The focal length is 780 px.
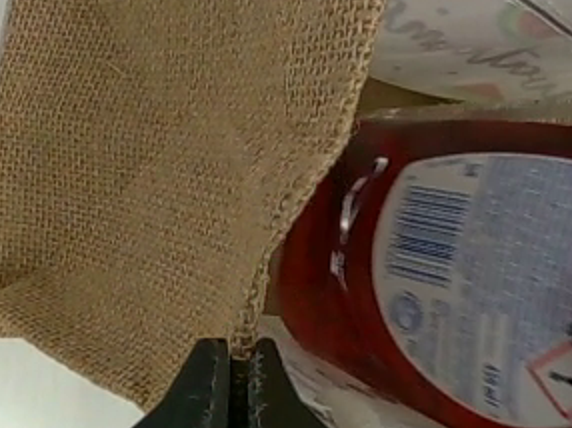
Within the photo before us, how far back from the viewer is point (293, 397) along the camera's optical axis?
117mm

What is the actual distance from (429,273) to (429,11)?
0.073 meters

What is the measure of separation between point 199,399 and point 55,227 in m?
0.132

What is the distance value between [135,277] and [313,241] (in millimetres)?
79

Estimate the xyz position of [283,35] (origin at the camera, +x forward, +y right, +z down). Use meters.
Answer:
(0.156, -0.001, -0.035)

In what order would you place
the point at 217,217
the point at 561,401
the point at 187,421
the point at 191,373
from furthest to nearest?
the point at 561,401 → the point at 217,217 → the point at 191,373 → the point at 187,421

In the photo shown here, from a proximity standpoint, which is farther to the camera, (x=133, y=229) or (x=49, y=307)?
(x=49, y=307)

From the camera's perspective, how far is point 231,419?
0.346 feet

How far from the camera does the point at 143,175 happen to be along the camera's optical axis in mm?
199

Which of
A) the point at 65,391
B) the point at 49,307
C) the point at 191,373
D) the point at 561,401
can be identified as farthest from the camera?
the point at 65,391

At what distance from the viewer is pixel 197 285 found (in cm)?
16.8

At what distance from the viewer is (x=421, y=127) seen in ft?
0.837

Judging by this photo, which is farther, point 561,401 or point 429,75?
point 429,75

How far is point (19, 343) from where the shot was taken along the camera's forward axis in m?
0.252

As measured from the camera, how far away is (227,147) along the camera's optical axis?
17.1 centimetres

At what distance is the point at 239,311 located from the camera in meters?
0.148

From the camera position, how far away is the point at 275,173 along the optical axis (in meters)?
0.151

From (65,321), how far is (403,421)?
0.326 feet

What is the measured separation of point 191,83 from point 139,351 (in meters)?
0.064

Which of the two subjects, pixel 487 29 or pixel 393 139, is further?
pixel 393 139

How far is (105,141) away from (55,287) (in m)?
0.044

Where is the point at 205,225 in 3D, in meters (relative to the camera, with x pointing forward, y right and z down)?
(0.171, -0.018, 0.003)

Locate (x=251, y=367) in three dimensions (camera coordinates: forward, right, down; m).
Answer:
(0.134, -0.006, 0.026)
